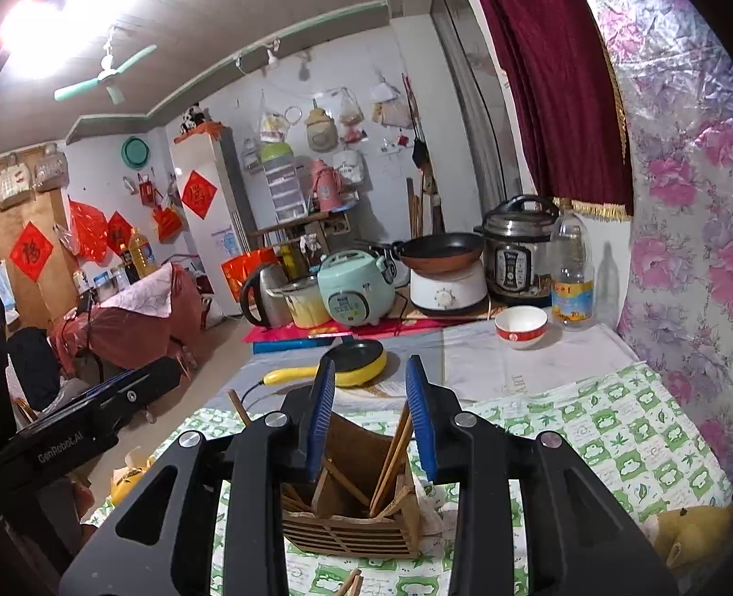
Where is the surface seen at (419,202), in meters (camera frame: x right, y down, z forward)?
(0.416, -0.755, 2.167)

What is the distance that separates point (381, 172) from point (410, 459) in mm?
2185

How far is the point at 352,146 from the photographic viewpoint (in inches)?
82.36

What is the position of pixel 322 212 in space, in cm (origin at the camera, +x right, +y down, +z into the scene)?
(-31.2, -60.1, 195.0)

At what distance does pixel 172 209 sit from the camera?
7.722 ft

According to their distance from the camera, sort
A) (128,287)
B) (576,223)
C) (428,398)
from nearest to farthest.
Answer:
(428,398) < (576,223) < (128,287)

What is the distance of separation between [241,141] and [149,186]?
44.11 inches

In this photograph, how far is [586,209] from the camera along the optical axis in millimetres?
576

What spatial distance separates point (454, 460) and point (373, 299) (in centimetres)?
74.0

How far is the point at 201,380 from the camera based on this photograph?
1.672 metres

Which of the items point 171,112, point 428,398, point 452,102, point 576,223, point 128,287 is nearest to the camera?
point 428,398

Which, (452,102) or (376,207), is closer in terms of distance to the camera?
(452,102)

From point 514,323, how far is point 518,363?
0.304ft

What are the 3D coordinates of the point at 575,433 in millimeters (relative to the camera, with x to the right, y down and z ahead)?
(297, 195, 296)

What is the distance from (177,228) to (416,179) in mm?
2368

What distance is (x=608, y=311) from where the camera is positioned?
22.27 inches

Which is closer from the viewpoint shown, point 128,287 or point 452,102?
point 128,287

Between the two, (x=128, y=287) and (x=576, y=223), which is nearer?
(x=576, y=223)

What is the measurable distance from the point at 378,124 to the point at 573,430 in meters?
2.301

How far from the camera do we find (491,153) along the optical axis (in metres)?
1.848

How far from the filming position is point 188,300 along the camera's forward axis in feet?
5.716

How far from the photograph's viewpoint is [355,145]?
2.086 metres

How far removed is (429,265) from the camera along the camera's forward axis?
718 mm
